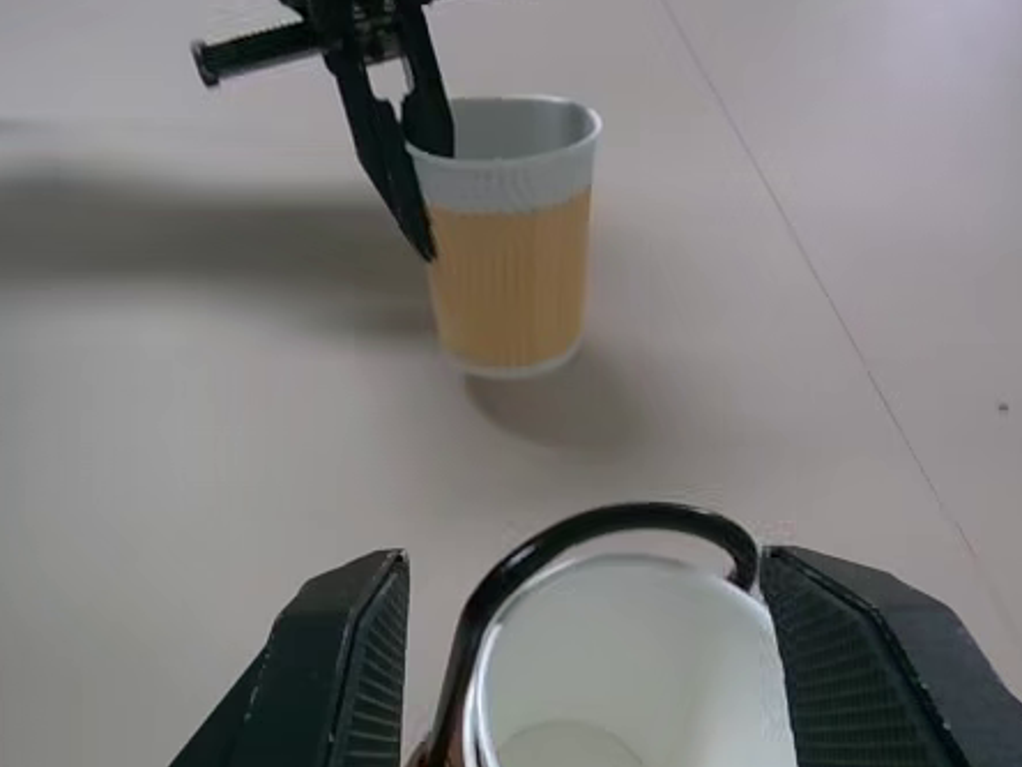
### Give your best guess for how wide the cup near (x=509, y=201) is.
In reality, the cup near (x=509, y=201) is 2.1 inches wide.

